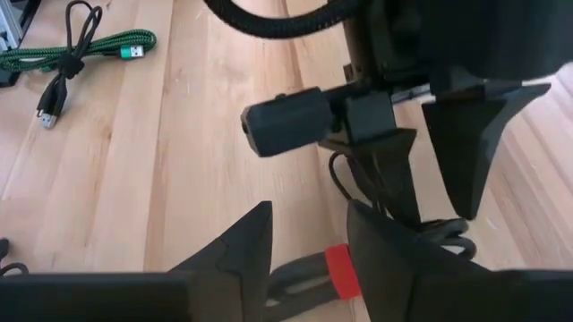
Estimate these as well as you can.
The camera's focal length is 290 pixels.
Operator: side-to-side offset of the red strap from fingertips
Robot: right by 0.8 inches
Operator: Depth reading at the red strap?
Robot: 6.4 inches
Operator: image from the wrist: is it up or down to get on the red strap
Robot: down
